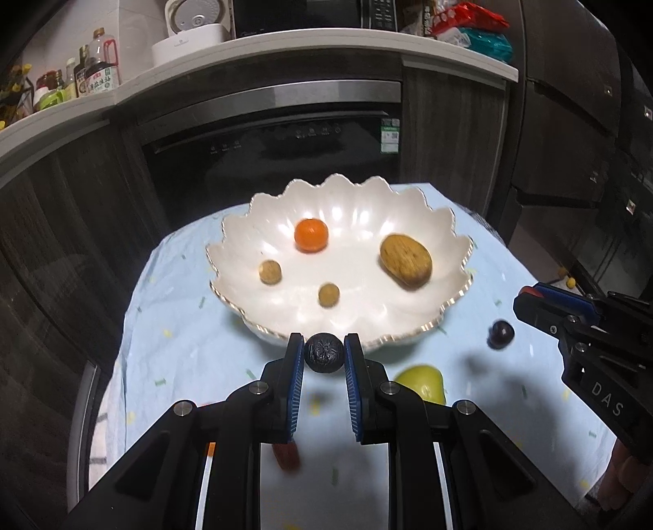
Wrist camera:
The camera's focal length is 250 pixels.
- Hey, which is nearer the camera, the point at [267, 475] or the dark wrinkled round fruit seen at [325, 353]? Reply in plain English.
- Weighing the point at [267, 475] against the dark wrinkled round fruit seen at [325, 353] for camera distance, the nearer is the dark wrinkled round fruit seen at [325, 353].
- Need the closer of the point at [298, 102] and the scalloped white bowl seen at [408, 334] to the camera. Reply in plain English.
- Comparing the point at [298, 102] with the scalloped white bowl seen at [408, 334], the nearer to the camera is the scalloped white bowl seen at [408, 334].
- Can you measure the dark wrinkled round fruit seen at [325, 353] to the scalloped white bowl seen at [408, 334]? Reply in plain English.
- The vector from the dark wrinkled round fruit seen at [325, 353] to the scalloped white bowl seen at [408, 334] has a length of 77 mm.
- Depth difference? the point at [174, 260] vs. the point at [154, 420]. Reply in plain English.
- How much farther the point at [174, 260] is than the point at [154, 420] from the camera: 169 mm.
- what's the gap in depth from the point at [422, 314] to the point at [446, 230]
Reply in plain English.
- The point at [446, 230] is more remote from the camera than the point at [422, 314] by 53 mm.
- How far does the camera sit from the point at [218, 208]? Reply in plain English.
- Seen from the camera, the point at [218, 208] lies at a depth of 553 mm.
